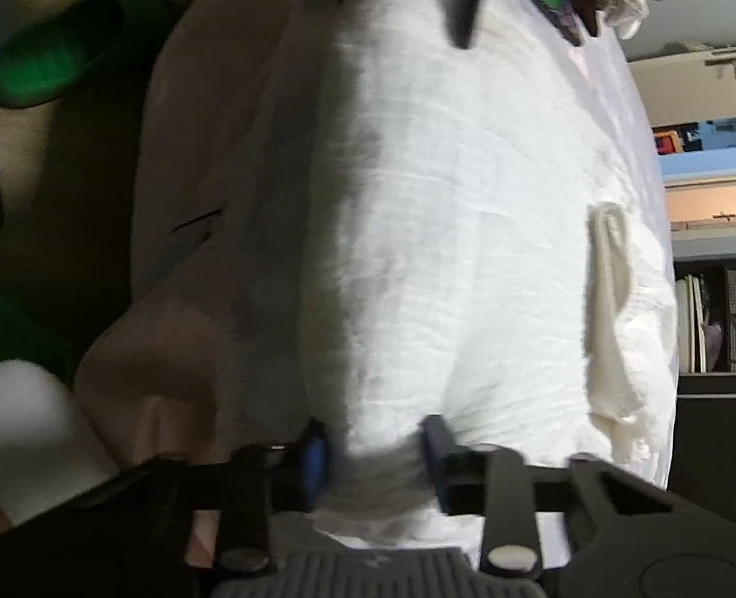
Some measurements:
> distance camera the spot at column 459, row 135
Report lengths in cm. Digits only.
16.9
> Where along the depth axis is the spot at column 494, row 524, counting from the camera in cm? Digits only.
6.3
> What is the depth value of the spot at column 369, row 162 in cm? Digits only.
15.0
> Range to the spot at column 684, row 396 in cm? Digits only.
210.4
